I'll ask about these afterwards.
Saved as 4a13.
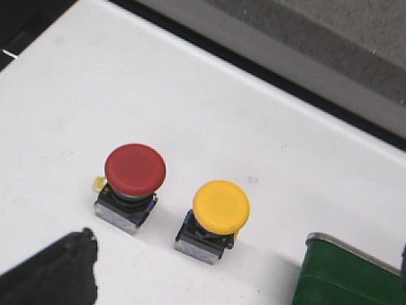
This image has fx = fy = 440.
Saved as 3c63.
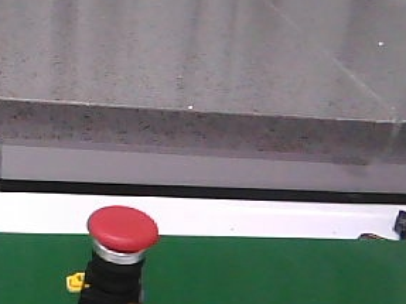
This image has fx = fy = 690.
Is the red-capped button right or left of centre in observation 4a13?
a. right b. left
b
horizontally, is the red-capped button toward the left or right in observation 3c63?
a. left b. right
a
